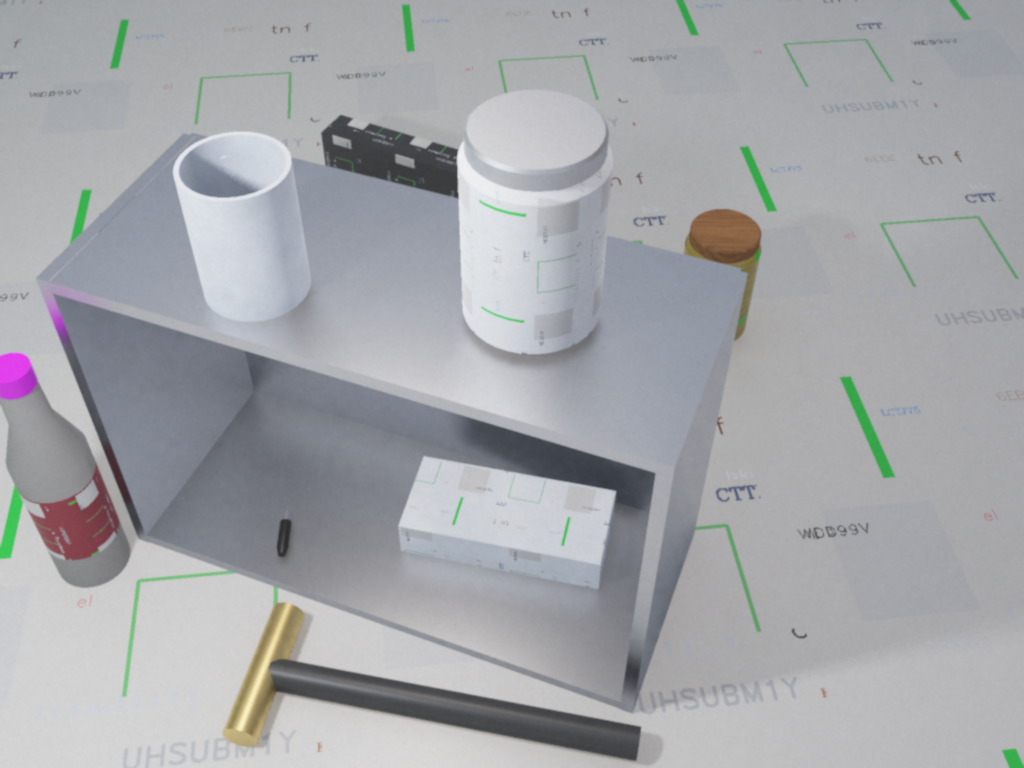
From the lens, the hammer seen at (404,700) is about 85cm away.
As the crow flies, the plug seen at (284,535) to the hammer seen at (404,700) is 19cm.
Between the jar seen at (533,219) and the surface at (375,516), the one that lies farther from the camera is the surface at (375,516).
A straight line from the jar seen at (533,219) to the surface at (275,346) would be 20cm long.
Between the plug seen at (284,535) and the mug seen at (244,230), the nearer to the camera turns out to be the mug.
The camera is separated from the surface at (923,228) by 128cm.
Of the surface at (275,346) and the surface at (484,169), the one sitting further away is the surface at (275,346).
